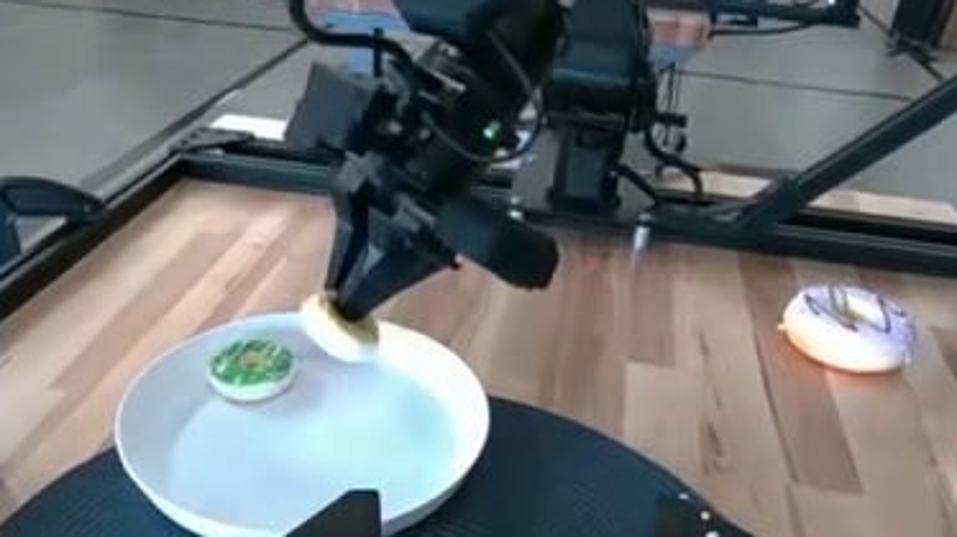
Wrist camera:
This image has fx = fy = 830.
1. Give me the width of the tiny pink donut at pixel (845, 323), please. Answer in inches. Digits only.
3.3
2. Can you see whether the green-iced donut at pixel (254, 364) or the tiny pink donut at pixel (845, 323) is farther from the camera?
tiny pink donut
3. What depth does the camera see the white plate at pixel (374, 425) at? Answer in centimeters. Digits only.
46.6
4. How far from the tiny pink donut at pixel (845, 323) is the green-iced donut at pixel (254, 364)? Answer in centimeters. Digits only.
38.9
